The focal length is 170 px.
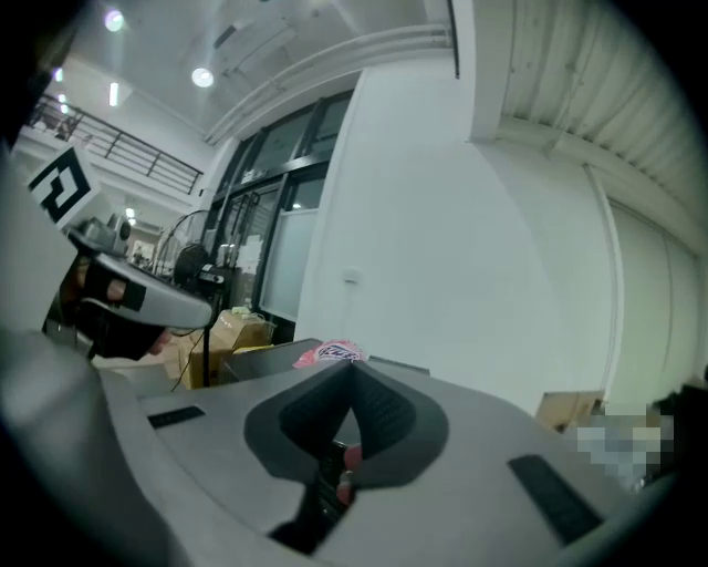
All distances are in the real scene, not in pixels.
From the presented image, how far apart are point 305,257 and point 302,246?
0.469 ft

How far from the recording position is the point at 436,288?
0.882m

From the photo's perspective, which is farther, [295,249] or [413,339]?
[295,249]

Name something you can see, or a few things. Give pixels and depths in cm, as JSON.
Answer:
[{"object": "pouch", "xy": [329, 352], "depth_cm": 53.1}]

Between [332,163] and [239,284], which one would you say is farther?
[239,284]

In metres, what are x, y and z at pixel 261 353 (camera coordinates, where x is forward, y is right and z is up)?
(0.507, -0.323, -0.249)

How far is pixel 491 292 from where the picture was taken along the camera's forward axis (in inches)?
29.95

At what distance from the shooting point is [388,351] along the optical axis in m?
0.935

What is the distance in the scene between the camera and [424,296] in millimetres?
903

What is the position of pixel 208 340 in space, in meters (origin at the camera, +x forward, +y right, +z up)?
(0.814, -0.917, -0.368)

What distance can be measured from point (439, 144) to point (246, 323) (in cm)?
213.8

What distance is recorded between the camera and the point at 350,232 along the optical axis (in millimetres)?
1142

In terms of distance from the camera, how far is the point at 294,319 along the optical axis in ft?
5.336

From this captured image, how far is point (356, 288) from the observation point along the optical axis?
1.068 metres

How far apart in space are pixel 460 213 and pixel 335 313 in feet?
3.351

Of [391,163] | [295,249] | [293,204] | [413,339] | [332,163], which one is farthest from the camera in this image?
[293,204]

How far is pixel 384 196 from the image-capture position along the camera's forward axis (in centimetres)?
107.7

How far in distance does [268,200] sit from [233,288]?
137.3 cm
